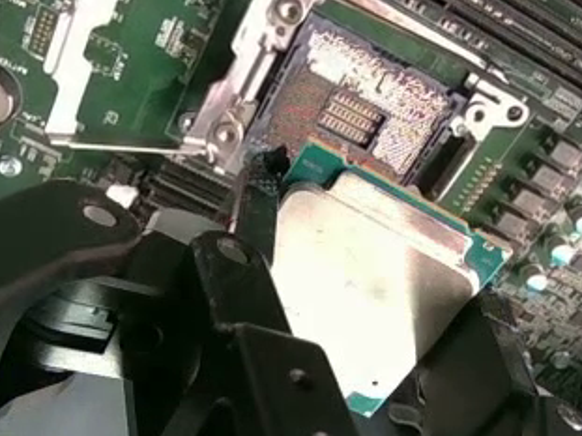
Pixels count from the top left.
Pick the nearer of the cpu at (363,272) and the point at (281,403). The point at (281,403) is closest.
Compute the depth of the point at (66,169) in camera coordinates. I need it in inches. It's 10.8 in away.
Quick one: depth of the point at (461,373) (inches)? It's 5.5 in away.
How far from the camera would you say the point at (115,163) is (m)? Around 0.269 m.
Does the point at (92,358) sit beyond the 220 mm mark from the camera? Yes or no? no
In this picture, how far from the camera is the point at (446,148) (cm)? About 25.9 cm from the camera.
